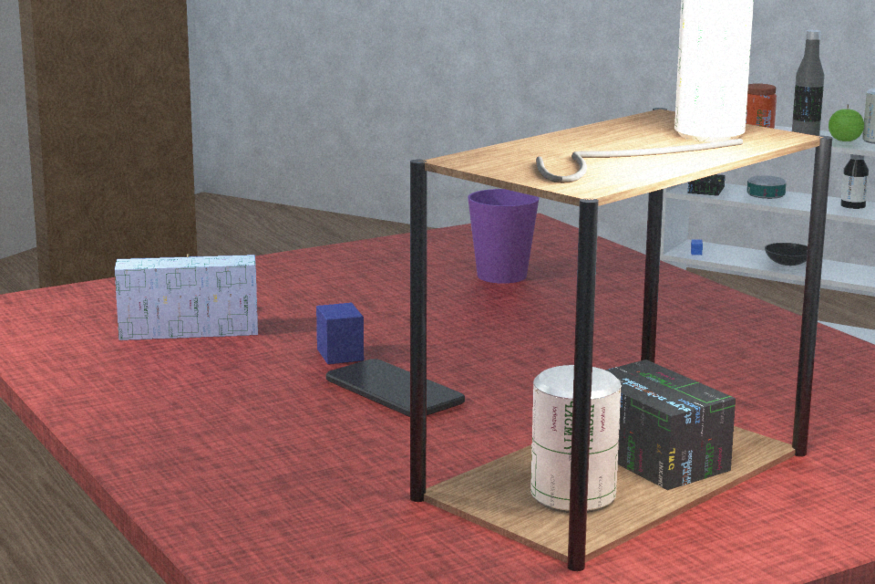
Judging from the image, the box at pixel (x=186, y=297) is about 0.16 m long.
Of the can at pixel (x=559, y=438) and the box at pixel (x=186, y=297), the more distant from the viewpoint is the box.
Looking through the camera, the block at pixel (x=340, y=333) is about 1.70 m away.
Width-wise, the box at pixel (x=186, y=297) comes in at 0.09 m.
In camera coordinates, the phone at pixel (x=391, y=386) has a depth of 1.62 m.
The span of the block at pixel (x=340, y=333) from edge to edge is 0.05 m.
